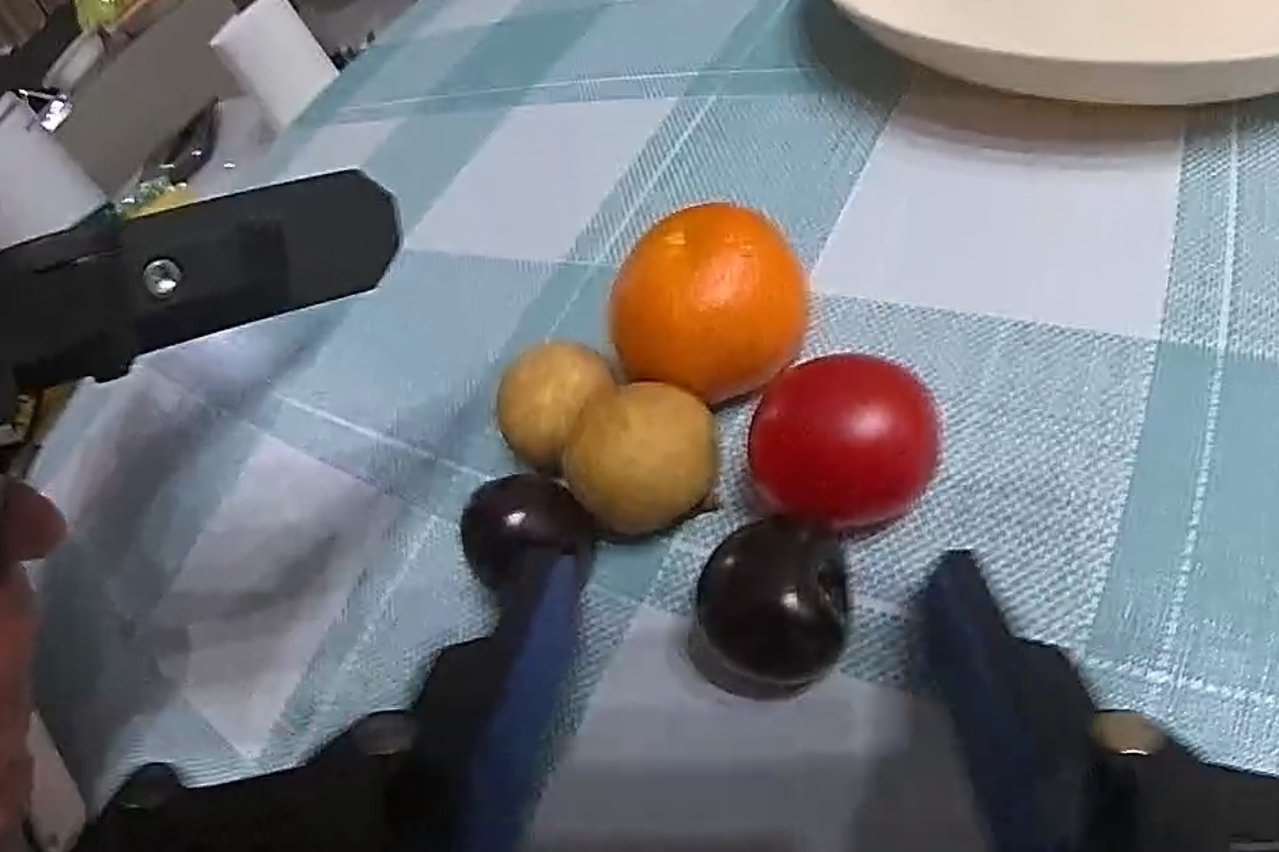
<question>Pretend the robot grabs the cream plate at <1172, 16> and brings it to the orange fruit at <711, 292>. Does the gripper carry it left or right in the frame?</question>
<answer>left</answer>
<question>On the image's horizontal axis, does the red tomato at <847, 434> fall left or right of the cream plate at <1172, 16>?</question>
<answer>left</answer>
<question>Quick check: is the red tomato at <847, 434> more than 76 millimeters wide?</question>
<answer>nope</answer>
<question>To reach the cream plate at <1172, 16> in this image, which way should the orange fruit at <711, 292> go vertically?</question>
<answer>up</answer>
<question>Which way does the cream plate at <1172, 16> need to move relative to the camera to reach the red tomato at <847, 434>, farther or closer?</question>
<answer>closer</answer>
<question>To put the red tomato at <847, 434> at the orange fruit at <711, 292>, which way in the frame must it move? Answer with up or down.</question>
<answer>up</answer>
